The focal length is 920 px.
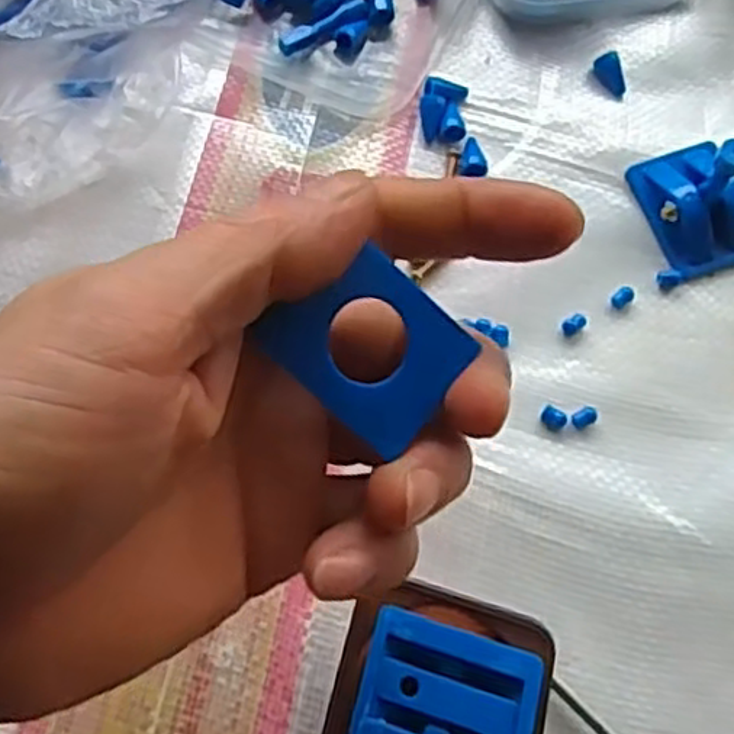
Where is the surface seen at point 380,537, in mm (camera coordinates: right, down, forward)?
(2, 33, 198)

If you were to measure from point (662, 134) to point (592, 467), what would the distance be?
0.127 metres

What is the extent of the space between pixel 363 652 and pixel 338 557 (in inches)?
3.09

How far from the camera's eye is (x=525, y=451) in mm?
304

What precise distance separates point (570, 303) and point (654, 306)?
0.094 ft

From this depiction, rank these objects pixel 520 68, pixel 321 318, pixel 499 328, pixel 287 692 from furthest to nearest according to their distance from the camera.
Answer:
pixel 520 68, pixel 499 328, pixel 287 692, pixel 321 318

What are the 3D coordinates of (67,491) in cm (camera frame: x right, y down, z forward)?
(-4.9, 1.9, 15.0)

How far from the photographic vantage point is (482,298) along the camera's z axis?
1.042ft

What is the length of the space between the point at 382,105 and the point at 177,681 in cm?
20.6

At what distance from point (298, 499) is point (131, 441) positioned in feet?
0.209

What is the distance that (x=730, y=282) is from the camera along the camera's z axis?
1.076 feet

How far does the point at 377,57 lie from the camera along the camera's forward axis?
34.4 centimetres

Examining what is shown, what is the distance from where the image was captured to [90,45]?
289mm

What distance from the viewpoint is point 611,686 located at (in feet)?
0.946

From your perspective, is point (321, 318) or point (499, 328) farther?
point (499, 328)

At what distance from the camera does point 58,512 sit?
15.1cm

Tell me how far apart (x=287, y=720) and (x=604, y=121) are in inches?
9.02

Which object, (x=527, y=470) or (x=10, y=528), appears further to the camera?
(x=527, y=470)

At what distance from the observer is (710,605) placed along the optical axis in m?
0.296

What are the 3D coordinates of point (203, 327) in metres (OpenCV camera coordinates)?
(-0.030, -0.008, 0.162)

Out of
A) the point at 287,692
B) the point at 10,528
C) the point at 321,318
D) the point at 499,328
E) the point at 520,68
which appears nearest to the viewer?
the point at 10,528

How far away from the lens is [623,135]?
33.9cm

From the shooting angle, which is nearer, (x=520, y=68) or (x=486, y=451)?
(x=486, y=451)
